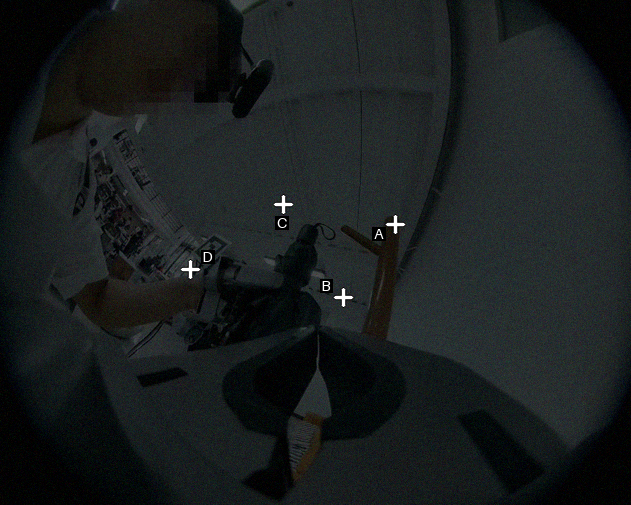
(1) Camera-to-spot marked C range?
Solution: around 2.07 meters
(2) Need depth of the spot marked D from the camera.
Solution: around 5.62 meters
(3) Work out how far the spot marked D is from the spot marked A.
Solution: around 8.06 meters
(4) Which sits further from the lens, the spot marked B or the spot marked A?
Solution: the spot marked B
